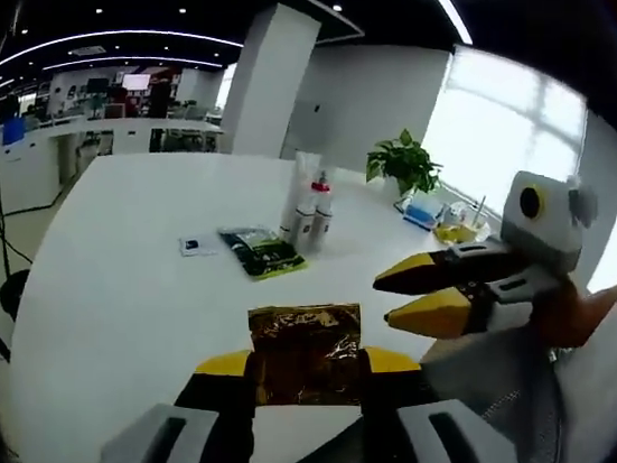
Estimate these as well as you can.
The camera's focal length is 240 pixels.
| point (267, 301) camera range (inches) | 12.3 |
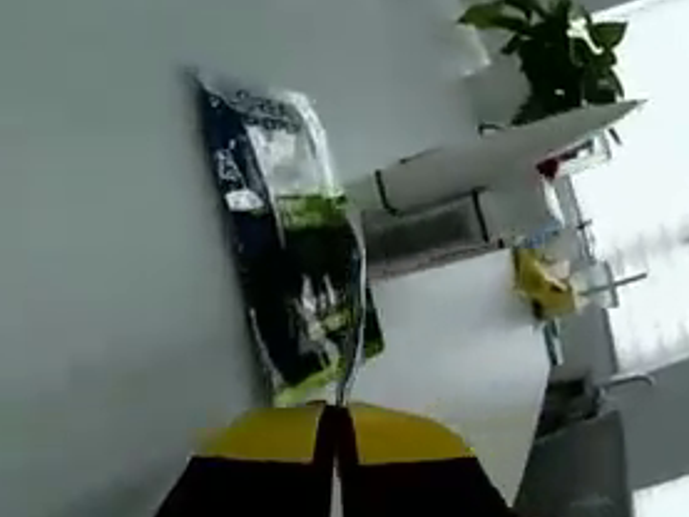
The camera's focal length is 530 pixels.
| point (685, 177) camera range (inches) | 81.7 |
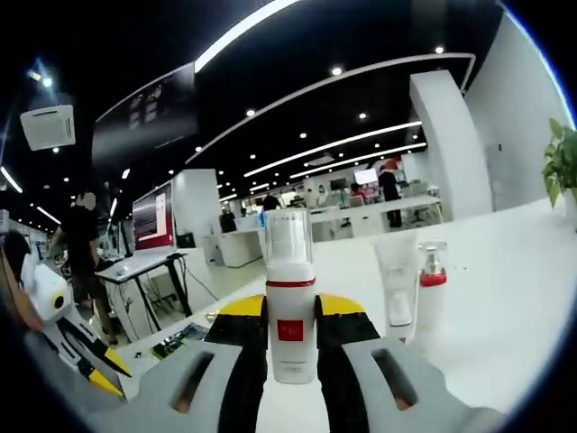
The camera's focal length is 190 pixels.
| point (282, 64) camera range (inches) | 75.9 |
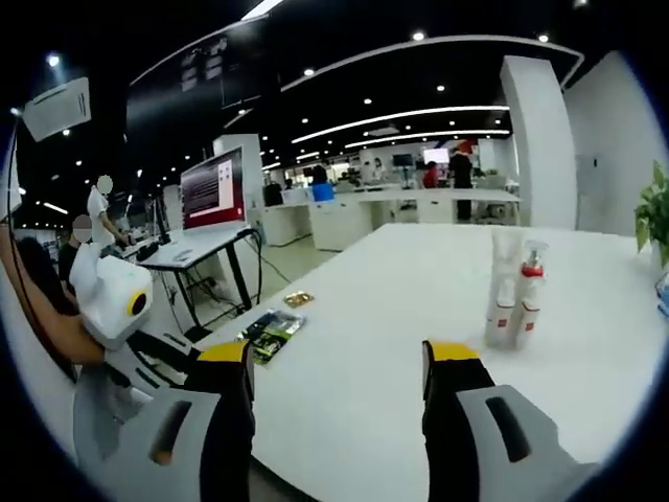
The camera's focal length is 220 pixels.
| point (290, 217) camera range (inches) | 154.1 |
